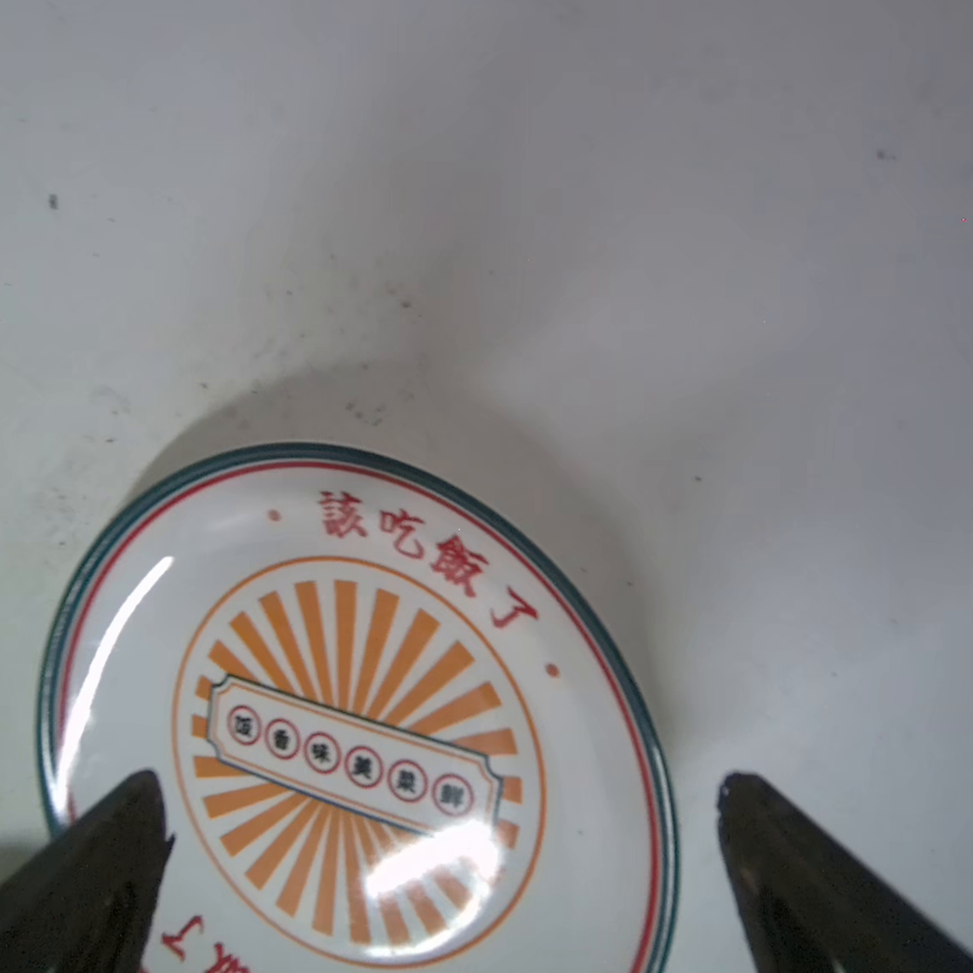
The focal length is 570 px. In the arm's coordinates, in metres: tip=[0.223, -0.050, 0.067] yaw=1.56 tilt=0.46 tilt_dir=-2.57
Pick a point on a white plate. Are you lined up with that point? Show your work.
White plate: pixel (321, 645)
Going straight down, the gripper lands at: (489, 659)
Offset right in the picture ≈ -0.050 m
Offset up in the picture ≈ -0.003 m
Picture right, in the arm's axes = (cos(yaw), sin(yaw)) = (cos(1.56), sin(1.56)) = (0.011, 1.000)
Picture up, in the arm's axes = (-sin(yaw), cos(yaw)) = (-1.000, 0.011)
Move = offset right × picture right + offset up × picture up = -0.050 × (0.011, 1.000) + (-0.003) × (-1.000, 0.011) = (0.002, -0.050) m
Goal = tip + move = (0.223, -0.050) + (0.002, -0.050) = (0.225, -0.100) m
Distance to move = √(0.002² + (-0.050)²) = 0.050 m
Lined up (within 0.02 m)? 0.050 ≥ 0.02, so no
